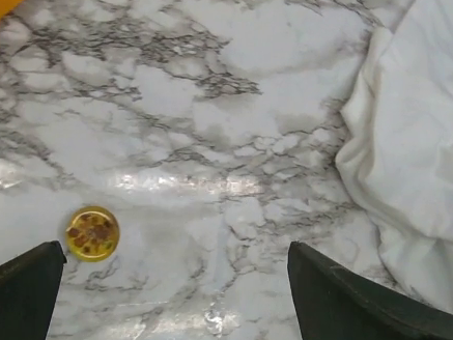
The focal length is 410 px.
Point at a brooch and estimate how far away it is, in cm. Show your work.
Pixel: (92, 232)
Edges: (92, 206), (92, 261)
Apparent size = 261 − 206 = 55 px
Real size ≈ 4.3 cm
Depth = focal length × real size ÷ apparent size = 410 × 4.3 ÷ 55 = 32.1 cm
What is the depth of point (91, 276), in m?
0.32
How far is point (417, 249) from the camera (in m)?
0.45
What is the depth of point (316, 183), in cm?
41.8
